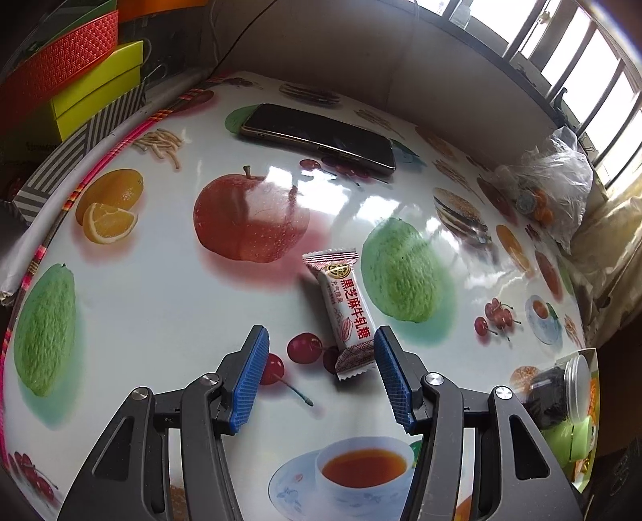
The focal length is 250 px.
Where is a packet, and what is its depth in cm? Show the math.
Location: (333, 266)
Opposite edges: (328, 249), (364, 371)
Span in pixels = sqrt((364 - 328)^2 + (371 - 249)^2) = 127 px
True span: about 7.4 cm
Depth = focal length * true span / span in pixels = 250 * 7.4 / 127 = 14.6 cm
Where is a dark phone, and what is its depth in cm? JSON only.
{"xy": [324, 134], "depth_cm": 22.5}
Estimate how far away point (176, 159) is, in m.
0.169
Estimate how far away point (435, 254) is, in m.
0.196
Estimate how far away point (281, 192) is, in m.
0.179
